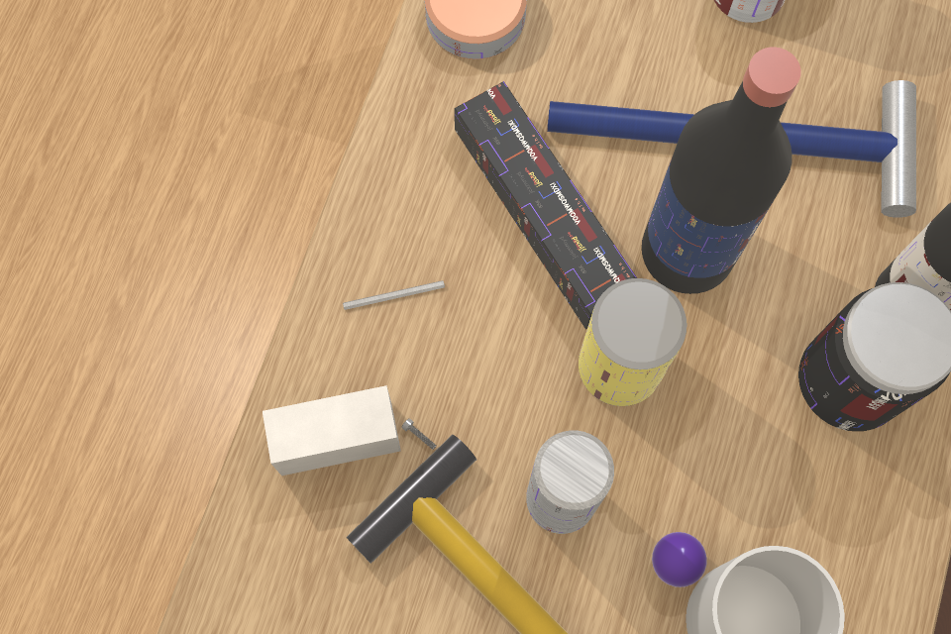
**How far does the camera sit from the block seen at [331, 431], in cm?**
90.9cm

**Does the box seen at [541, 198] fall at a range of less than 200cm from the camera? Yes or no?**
yes

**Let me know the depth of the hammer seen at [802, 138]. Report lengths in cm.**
100.8cm

